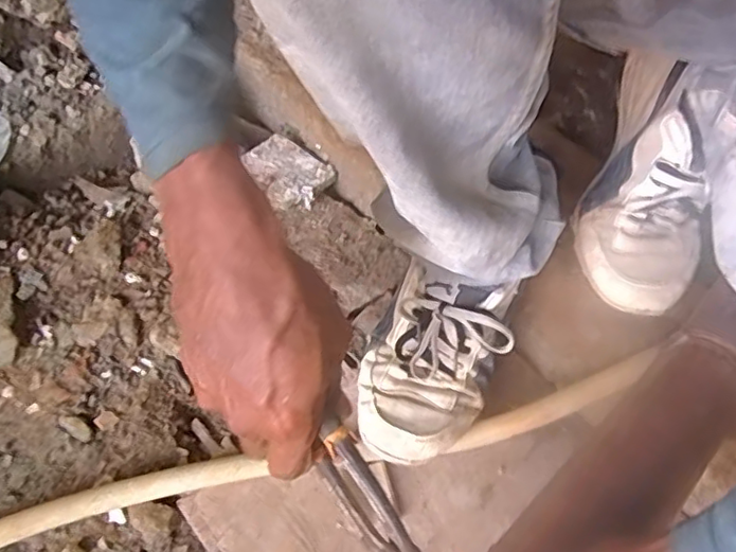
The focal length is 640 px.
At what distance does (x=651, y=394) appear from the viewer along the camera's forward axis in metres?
0.397

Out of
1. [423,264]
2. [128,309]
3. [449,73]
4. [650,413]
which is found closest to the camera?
[449,73]

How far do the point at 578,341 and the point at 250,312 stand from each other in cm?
30.9

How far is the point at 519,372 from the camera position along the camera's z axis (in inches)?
22.21

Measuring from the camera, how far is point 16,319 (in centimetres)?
52.1

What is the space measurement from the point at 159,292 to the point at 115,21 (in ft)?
0.971

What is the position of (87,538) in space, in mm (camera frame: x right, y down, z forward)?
(-207, 193, 460)

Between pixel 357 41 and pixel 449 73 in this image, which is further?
pixel 449 73

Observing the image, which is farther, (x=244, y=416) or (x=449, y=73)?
(x=244, y=416)

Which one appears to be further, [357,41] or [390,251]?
[390,251]

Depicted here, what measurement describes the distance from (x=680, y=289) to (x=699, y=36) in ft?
0.765

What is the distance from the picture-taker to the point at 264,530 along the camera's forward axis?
468mm

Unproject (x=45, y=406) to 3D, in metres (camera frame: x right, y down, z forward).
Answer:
(-0.260, 0.105, 0.503)

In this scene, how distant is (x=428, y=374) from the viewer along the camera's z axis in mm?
479

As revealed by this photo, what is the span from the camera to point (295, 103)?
642 mm

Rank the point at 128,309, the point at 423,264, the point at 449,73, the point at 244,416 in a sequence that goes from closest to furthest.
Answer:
the point at 449,73, the point at 244,416, the point at 423,264, the point at 128,309

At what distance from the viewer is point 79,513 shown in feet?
1.460

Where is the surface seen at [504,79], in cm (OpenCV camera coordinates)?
(5.4, -7.9, 25.8)

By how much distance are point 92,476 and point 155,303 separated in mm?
147

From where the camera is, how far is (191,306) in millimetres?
304

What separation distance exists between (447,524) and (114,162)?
511 millimetres

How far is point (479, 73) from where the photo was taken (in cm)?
24.7

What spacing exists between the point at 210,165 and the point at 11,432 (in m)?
0.340
